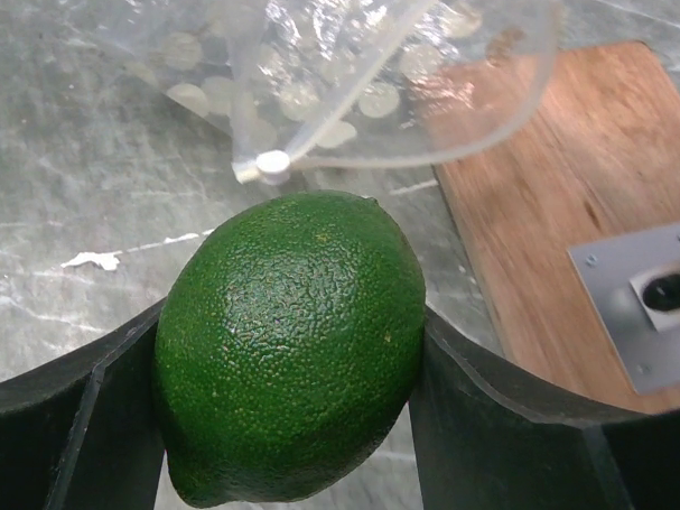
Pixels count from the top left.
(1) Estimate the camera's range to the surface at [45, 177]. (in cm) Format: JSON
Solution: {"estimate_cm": 33.2}
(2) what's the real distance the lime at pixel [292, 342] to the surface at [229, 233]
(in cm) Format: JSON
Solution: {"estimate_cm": 3.3}
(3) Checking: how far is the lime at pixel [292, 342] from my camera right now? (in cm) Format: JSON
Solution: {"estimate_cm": 9.7}
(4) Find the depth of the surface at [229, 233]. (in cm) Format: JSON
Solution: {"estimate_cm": 11.5}
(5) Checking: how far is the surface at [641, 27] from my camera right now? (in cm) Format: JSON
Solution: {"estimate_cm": 45.7}
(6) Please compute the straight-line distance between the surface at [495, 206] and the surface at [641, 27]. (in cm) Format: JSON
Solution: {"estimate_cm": 26.4}
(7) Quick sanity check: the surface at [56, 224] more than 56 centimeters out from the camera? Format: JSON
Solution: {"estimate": false}
